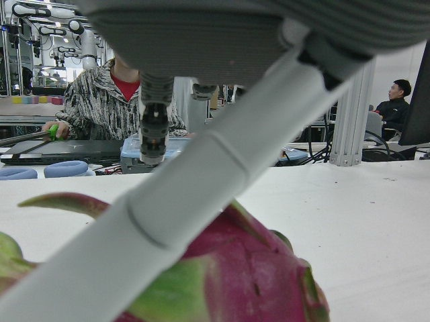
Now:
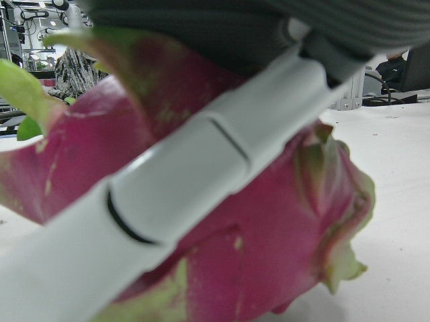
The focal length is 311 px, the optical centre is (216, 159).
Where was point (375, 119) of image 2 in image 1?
[373, 181]
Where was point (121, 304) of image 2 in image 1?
out of view
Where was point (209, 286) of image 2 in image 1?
out of view
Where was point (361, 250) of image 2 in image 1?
out of view
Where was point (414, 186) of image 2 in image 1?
[407, 278]
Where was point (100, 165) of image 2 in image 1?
out of view
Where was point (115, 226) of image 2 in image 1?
moved
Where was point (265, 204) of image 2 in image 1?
out of view
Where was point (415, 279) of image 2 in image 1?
out of view
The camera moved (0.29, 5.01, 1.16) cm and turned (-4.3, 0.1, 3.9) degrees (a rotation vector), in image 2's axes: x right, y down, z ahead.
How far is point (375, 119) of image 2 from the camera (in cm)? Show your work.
Same point in image 1: (373, 181)
Lens distortion: small
With the camera's turn undone = (373, 181) rotated by (4.3, -0.1, -3.9) degrees = (372, 147)
Parallax in y = 147 − 119 = 28 px
Pixels from centre = 147 − 159 = -12 px
Depth = (focal length × move down − pixels from centre × move ahead) / parallax = (311 × 5.01 − (-12) × 1.16) / 28 = (1558.11 − (-13.92)) / 28 = 1572.03 / 28 = 56.1 cm
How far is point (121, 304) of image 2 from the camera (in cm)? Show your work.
Same point in image 1: out of view, so can't triangulate
Estimated depth ≈ 8.0 cm
